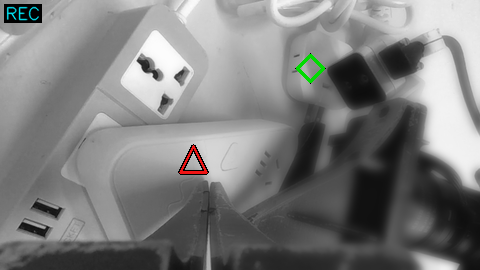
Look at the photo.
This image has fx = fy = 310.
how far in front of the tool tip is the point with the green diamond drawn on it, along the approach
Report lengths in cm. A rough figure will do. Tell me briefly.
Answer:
13 cm along the approach axis.
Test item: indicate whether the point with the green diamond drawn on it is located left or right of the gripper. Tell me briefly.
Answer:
Right for the point with the green diamond drawn on it.
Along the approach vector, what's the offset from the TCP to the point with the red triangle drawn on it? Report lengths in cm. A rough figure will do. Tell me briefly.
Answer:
1 cm in the pointing direction.
